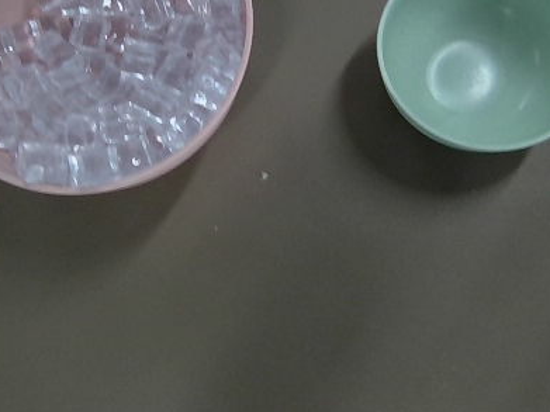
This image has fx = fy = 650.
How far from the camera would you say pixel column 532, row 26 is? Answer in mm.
426 millimetres
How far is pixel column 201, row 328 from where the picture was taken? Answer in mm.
431 millimetres
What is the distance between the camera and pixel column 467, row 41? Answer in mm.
444 millimetres
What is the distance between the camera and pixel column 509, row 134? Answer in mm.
417 millimetres
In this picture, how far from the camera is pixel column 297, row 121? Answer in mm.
452 millimetres
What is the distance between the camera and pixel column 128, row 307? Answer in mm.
435 millimetres
